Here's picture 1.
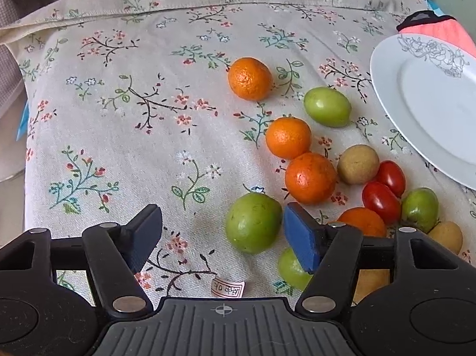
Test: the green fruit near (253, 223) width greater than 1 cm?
yes
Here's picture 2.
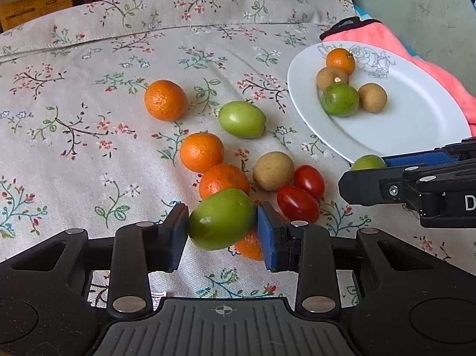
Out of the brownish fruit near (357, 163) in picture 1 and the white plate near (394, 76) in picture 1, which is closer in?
the brownish fruit
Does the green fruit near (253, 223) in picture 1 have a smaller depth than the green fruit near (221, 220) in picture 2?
no
